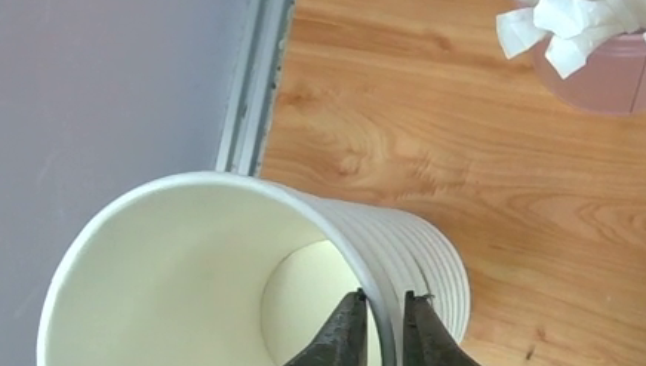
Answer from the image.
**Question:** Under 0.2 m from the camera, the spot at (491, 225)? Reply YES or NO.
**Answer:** NO

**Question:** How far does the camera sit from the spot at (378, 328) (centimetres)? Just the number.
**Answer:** 13.3

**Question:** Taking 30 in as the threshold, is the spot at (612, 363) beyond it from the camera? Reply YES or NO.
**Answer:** NO

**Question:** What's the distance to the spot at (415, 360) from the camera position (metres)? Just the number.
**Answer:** 0.101

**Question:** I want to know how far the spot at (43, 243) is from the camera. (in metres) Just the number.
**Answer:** 0.398

